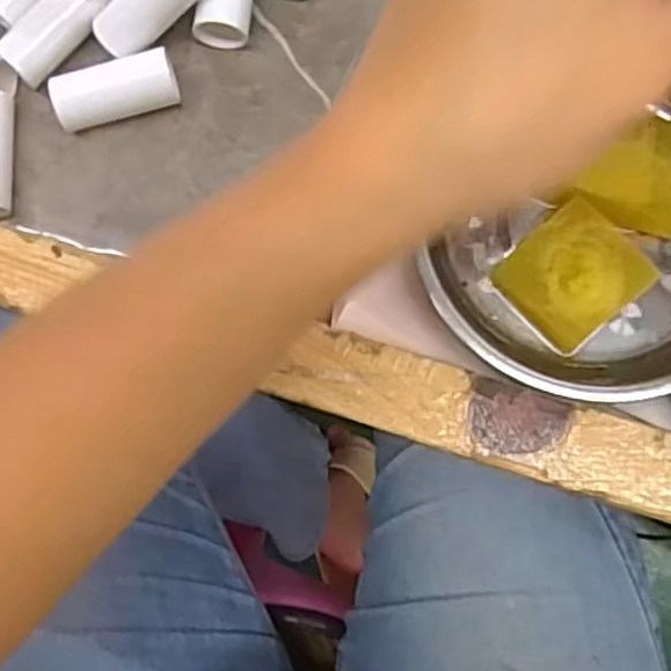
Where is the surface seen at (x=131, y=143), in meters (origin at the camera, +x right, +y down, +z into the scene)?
(-0.081, -0.076, 0.298)

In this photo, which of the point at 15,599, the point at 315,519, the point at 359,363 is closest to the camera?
the point at 15,599

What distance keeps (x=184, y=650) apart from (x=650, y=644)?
236 millimetres

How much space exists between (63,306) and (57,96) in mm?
114

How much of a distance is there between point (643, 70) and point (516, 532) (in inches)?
10.53

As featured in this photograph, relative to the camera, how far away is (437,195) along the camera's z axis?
175 millimetres

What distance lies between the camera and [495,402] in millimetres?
266

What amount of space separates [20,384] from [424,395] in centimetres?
13.3

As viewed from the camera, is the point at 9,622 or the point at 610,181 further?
the point at 610,181

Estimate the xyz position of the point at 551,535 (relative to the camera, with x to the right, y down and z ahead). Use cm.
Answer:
(10.6, 9.9, 38.9)

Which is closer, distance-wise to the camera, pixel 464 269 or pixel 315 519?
pixel 464 269

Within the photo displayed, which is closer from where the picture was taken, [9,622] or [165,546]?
[9,622]

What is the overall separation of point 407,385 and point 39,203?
0.157 meters

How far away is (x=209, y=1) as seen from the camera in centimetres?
28.1

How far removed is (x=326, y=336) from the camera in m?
0.267

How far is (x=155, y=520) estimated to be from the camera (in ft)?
1.417

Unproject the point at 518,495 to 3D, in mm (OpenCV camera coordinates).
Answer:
(92, 80, 395)

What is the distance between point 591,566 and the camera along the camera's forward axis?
389 millimetres

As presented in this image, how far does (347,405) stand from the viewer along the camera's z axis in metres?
0.266

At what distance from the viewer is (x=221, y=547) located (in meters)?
0.458

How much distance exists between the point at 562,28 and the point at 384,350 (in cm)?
12.9

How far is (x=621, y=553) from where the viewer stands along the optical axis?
401 mm

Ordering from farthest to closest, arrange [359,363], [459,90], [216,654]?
[216,654] → [359,363] → [459,90]
